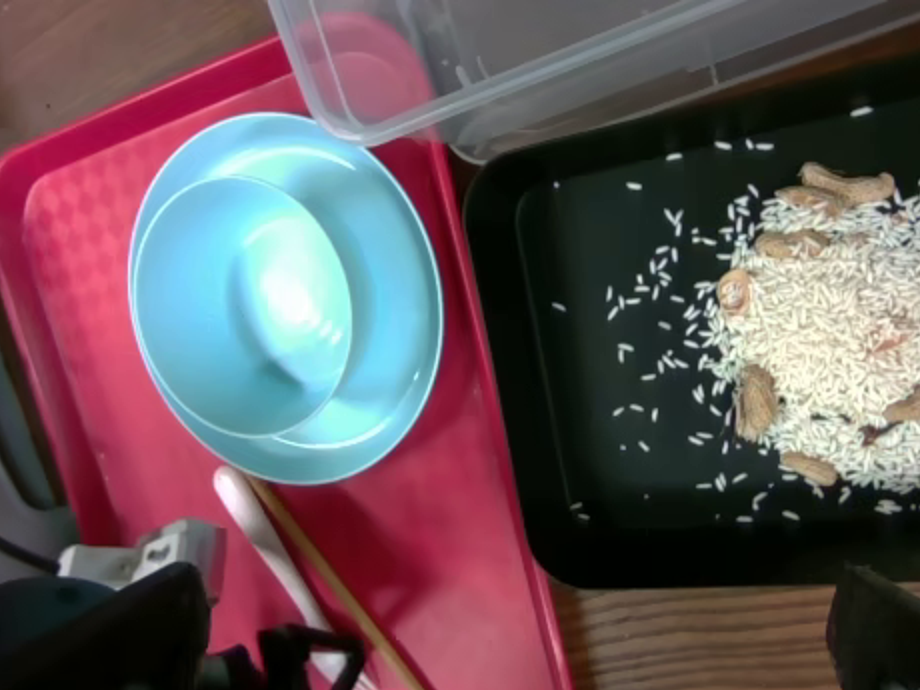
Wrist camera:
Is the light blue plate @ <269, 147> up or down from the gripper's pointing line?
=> up
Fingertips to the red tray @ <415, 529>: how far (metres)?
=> 0.26
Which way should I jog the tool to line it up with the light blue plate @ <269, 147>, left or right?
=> left
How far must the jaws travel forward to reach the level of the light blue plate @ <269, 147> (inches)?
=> 10
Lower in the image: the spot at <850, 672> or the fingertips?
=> the spot at <850, 672>
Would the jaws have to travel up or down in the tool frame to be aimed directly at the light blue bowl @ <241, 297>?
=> down
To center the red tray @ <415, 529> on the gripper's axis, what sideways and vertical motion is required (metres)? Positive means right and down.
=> (-0.06, 0.15)
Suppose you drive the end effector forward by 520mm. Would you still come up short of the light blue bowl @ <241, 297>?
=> no
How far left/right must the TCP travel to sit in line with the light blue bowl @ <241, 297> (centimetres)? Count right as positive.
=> -15
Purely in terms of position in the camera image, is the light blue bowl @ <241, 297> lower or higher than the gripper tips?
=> higher
